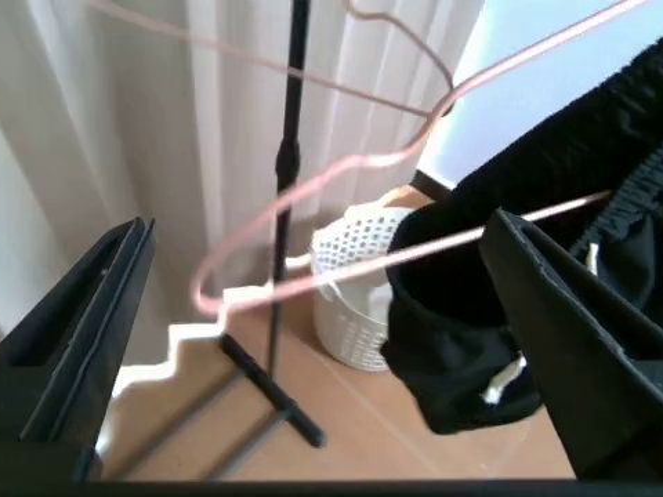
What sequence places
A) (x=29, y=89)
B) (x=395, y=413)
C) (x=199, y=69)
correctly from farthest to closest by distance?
1. (x=395, y=413)
2. (x=199, y=69)
3. (x=29, y=89)

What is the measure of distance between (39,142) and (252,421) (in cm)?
88.5

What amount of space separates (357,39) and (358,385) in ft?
3.035

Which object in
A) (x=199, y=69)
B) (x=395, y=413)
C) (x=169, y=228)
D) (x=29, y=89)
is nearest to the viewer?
(x=29, y=89)

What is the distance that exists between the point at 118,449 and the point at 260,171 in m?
0.808

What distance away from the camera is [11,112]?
60.9 cm

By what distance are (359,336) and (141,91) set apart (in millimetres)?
775

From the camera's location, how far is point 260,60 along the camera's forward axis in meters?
0.864

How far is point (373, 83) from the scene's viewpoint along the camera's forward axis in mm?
1224

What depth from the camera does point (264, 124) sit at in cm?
99.6

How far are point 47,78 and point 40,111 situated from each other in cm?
6.0

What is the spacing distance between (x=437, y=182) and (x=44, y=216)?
1464 mm

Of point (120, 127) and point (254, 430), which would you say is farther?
point (254, 430)

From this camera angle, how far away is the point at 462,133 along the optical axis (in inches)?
66.91

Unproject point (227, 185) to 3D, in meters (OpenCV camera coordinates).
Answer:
(-0.257, -0.154, 1.087)

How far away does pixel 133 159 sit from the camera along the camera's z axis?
81.3 centimetres

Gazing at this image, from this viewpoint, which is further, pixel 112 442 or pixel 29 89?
pixel 112 442

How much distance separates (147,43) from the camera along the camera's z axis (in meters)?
0.659

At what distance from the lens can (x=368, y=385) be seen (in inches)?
52.59

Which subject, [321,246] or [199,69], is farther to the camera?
[321,246]

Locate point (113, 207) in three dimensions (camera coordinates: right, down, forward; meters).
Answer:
(-0.400, -0.075, 0.792)

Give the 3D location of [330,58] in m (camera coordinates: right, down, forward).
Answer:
(-0.005, -0.427, 1.021)

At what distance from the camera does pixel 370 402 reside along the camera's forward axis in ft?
4.277
